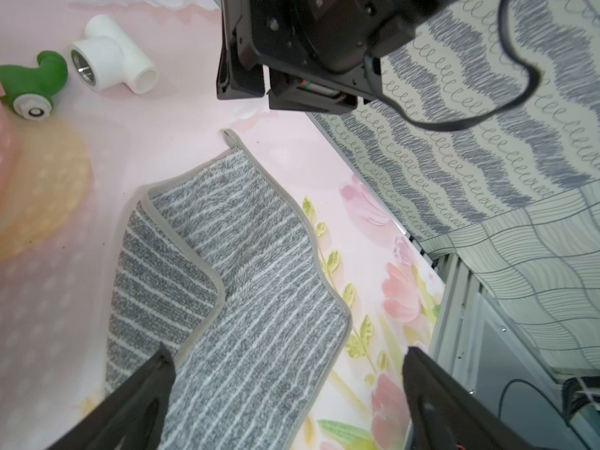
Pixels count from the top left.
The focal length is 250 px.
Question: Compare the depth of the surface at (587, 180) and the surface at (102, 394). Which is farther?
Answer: The surface at (587, 180).

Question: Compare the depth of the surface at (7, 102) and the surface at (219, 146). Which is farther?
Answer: The surface at (219, 146).

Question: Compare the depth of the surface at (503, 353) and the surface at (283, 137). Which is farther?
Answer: The surface at (503, 353).

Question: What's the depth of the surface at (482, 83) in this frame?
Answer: 30.8 cm.

